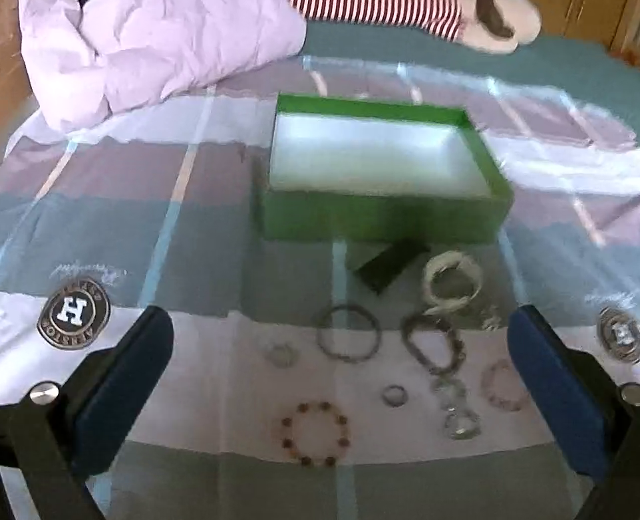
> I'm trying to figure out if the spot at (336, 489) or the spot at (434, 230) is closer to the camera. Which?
The spot at (336, 489)
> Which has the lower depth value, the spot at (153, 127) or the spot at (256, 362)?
The spot at (256, 362)
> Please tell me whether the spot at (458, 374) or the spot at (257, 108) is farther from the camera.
The spot at (257, 108)
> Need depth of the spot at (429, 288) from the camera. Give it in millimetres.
402 millimeters
